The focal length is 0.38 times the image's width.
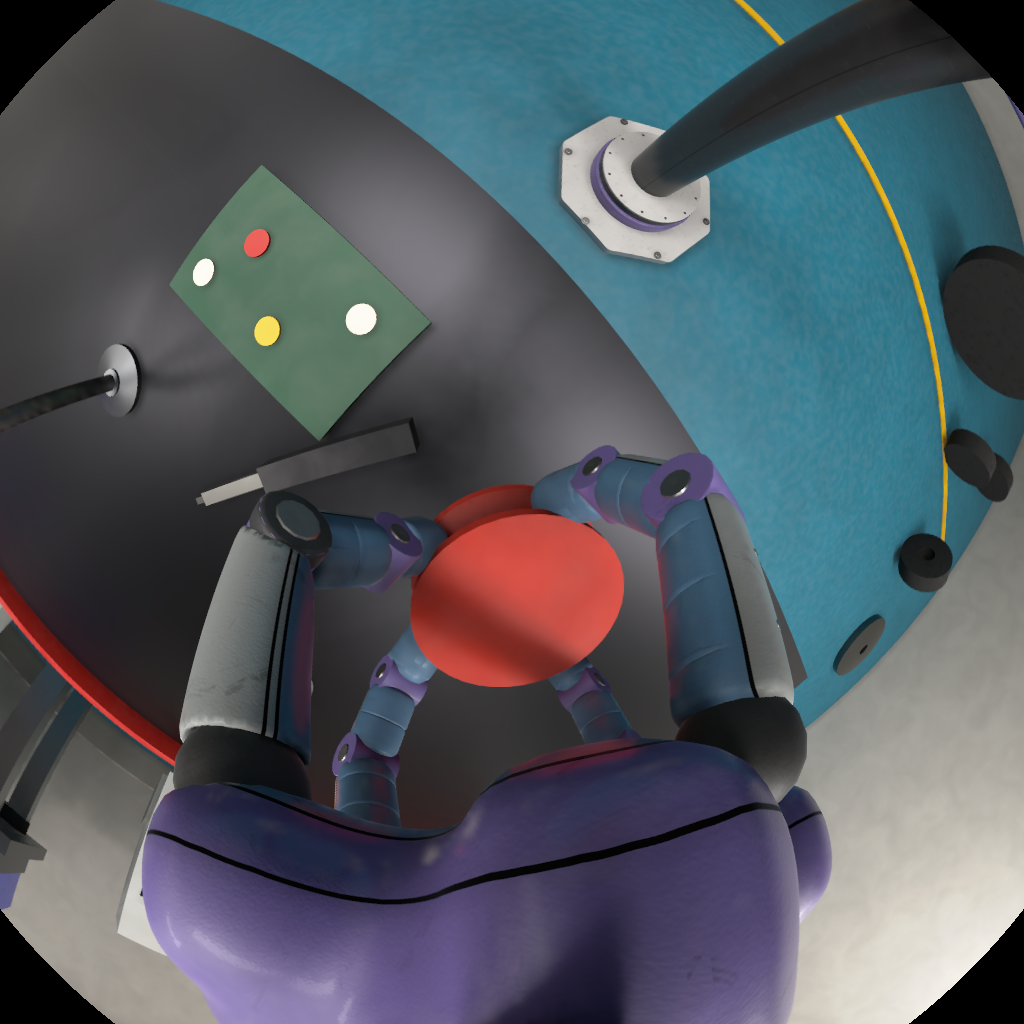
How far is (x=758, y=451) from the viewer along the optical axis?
1329mm

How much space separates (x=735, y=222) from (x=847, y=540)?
1.755 m

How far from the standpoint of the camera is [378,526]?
0.115m

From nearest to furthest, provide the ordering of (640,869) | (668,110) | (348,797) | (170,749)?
(640,869) → (348,797) → (170,749) → (668,110)

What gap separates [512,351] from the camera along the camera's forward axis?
267mm

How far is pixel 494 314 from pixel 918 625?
15.636ft

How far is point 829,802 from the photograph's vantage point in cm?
197.6

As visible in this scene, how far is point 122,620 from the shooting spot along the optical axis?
326mm

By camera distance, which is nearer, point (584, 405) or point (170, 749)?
point (584, 405)

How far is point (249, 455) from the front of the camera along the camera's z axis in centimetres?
27.3

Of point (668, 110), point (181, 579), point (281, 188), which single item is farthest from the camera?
point (668, 110)

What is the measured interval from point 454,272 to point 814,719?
4.455 m

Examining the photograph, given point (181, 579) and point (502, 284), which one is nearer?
point (502, 284)

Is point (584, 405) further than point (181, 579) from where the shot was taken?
No

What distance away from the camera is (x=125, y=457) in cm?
24.9

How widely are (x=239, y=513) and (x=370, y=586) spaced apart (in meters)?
0.264

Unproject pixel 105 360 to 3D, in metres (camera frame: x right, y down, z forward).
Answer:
(-0.378, -0.141, 0.200)

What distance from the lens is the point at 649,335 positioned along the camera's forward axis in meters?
1.110

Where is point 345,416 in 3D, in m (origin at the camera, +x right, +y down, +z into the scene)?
(-0.126, -0.072, 0.272)

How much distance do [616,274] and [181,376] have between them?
116.5cm

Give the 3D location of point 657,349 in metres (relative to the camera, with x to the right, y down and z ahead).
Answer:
(0.472, -0.527, 1.132)

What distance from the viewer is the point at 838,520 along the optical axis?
1552 mm

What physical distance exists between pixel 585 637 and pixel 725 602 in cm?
11.6
